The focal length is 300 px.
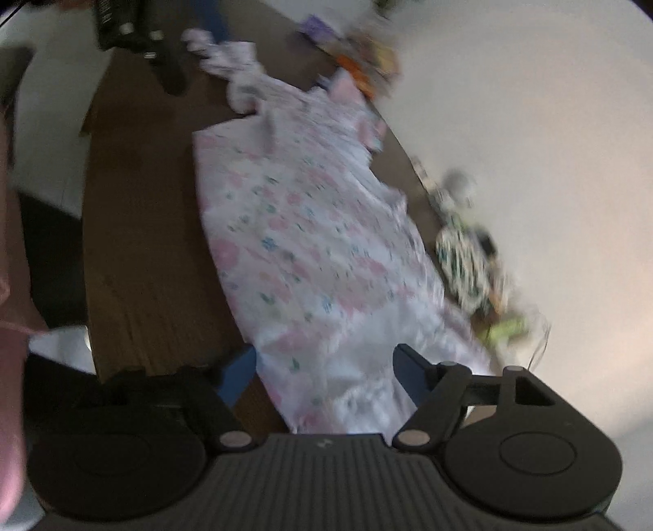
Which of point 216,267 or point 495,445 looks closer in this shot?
point 495,445

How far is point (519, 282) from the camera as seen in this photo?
657 mm

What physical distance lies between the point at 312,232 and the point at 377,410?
14.4 centimetres

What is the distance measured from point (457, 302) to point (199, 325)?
476 millimetres

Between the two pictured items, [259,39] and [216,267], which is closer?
[216,267]

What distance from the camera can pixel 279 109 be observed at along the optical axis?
0.920ft

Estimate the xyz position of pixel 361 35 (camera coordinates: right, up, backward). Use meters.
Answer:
(0.112, 0.782, -0.742)

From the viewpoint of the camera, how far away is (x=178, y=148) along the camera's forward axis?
0.17 metres

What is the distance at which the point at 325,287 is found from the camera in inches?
8.56

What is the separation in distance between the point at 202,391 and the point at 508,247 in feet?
2.58

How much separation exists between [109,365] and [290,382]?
0.305ft

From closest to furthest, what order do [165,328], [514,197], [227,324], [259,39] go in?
[165,328] < [227,324] < [259,39] < [514,197]

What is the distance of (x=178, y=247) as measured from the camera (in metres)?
0.15

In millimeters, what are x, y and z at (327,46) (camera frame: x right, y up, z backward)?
(1, 751, -771)

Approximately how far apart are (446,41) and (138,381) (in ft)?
3.74

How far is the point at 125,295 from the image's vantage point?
0.381ft

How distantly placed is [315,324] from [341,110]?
13.96 inches

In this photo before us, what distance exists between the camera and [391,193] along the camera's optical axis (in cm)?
41.2

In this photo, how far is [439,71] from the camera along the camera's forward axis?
0.75 meters

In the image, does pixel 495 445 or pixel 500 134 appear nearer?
pixel 495 445

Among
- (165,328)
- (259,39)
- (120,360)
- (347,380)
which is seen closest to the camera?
(120,360)

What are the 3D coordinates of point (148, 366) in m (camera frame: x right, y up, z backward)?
(-0.076, -0.037, -0.111)

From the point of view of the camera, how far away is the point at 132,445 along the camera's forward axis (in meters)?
0.05
